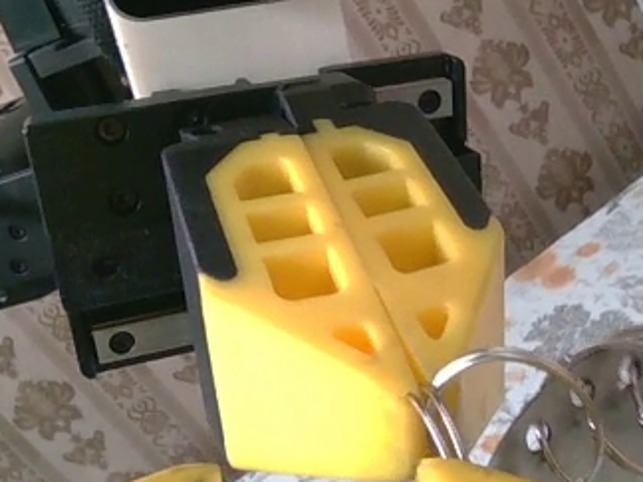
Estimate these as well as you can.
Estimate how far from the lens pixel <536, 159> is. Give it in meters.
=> 0.807 meters
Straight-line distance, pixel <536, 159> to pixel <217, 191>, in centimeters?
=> 72.0 centimeters
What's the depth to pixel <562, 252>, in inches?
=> 29.3 inches
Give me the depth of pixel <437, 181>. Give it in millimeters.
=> 136 millimeters
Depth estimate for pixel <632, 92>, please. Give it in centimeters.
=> 80.6 centimeters
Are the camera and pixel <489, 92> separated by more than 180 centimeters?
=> Nope
